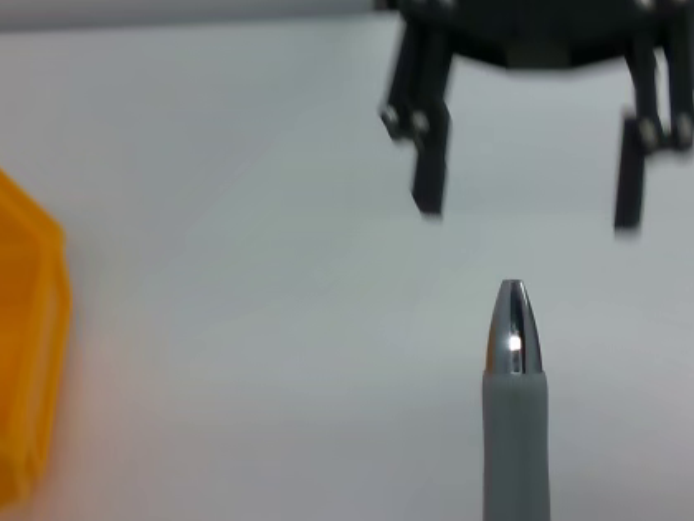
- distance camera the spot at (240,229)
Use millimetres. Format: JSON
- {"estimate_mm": 580}
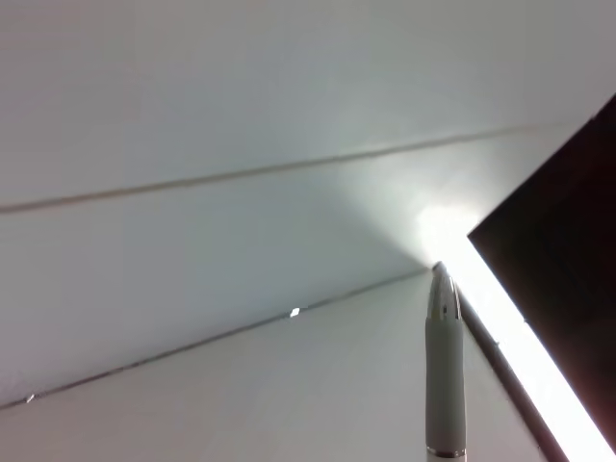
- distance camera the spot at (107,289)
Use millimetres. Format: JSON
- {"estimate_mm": 567}
